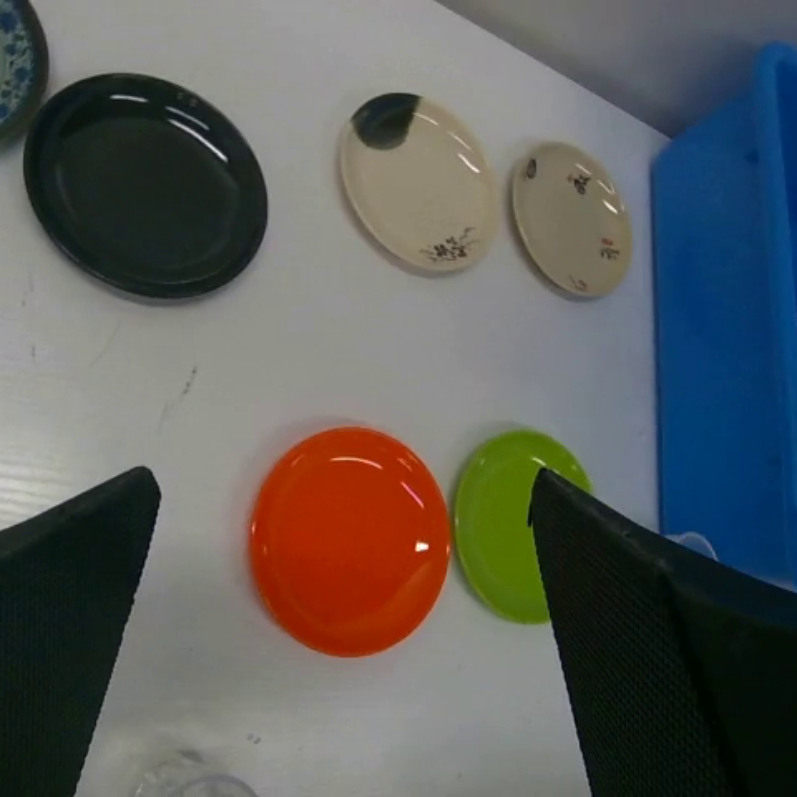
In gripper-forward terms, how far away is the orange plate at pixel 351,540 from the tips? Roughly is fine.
5 inches
